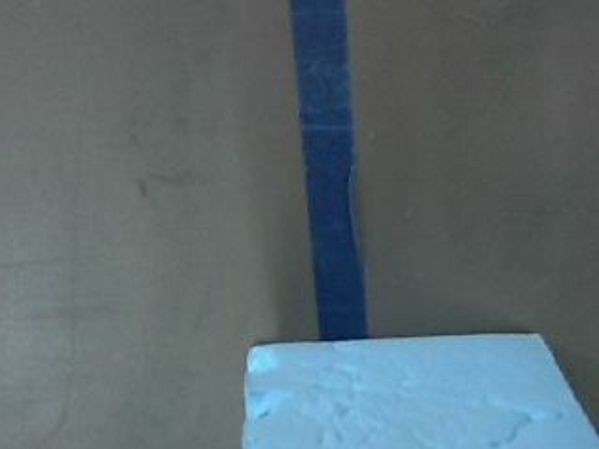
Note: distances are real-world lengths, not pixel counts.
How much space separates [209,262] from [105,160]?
0.03 meters

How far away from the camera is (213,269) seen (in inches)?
6.85

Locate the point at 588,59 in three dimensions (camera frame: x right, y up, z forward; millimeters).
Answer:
(53, 30, 162)

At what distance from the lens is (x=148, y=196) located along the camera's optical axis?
170 mm

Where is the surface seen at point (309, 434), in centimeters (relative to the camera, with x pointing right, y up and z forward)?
(0.2, -3.5, 14.4)

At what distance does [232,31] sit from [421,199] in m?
0.05

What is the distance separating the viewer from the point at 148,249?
0.566 ft

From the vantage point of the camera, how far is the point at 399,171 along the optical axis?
0.17m

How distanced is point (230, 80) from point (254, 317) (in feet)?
0.15

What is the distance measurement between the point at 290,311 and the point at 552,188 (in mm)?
56

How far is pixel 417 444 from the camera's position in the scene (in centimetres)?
14.0

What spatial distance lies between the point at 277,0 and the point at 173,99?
0.084ft

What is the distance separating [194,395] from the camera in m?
0.18

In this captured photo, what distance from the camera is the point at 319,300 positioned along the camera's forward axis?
0.18m

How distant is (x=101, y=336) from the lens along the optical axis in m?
0.18

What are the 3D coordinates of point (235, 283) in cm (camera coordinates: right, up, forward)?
(-1.3, -1.2, 17.5)

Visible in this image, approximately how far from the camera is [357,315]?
17.7cm
